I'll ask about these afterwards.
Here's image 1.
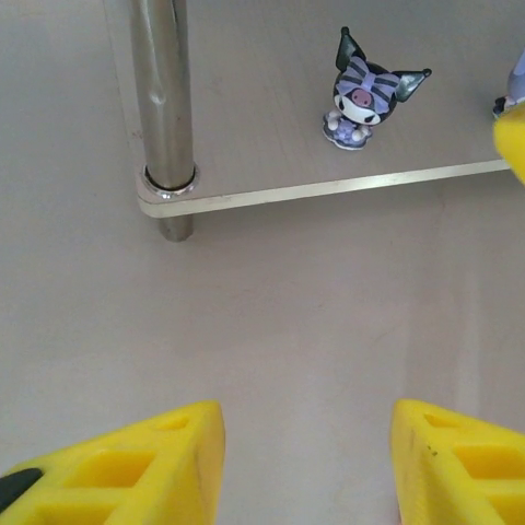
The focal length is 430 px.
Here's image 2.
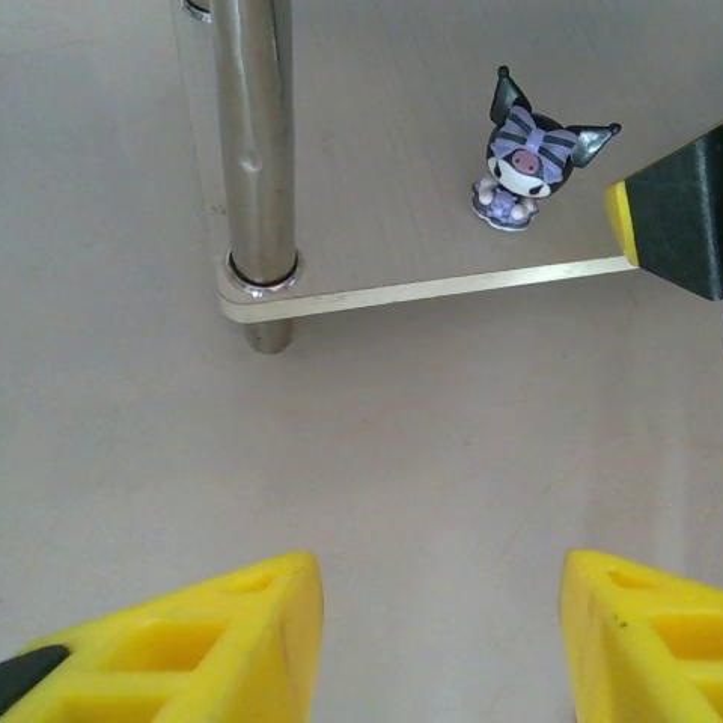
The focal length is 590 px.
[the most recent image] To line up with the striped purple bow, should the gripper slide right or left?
right

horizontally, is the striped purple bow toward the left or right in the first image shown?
right

